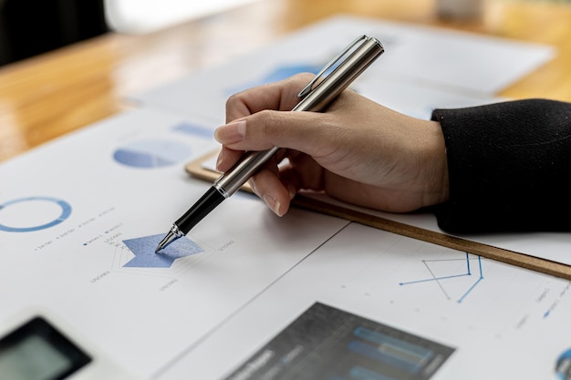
[request] Could you check if the silver pen is closer to the camera than 40 centimeters?
A) Yes
B) No
[reply] B
[request] Camera-to-pen clip range?
A) 25.0 centimeters
B) 51.8 centimeters
[reply] B
[request] quick check: pixel (490, 131) or the white sheet of paper at (399, 66) closer to cam?
A) pixel (490, 131)
B) the white sheet of paper at (399, 66)
[reply] A
[request] How much more remote from the camera is pixel (56, 123) than pixel (94, 268)?
A) 15.6 centimeters
B) 9.1 centimeters
C) 26.8 centimeters
[reply] A
